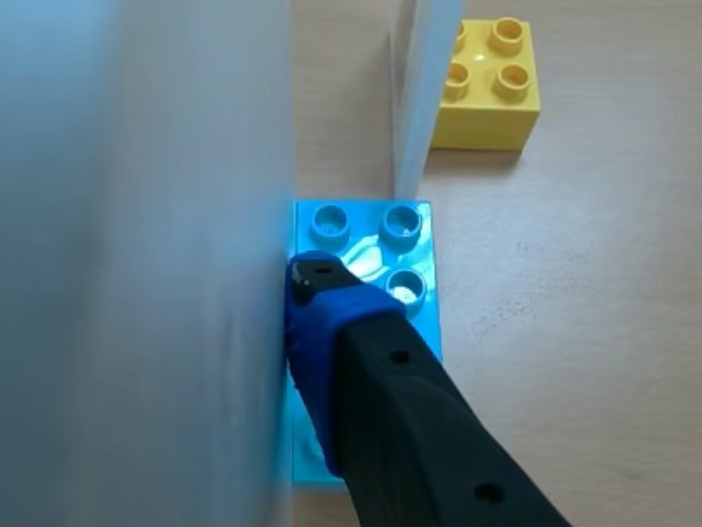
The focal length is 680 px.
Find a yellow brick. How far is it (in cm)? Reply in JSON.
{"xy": [489, 108], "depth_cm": 18.8}
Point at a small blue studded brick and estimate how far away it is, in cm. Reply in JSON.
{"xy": [381, 239], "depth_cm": 15.3}
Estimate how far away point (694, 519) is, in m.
0.17
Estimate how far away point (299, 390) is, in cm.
12.0
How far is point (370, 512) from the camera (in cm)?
9.1
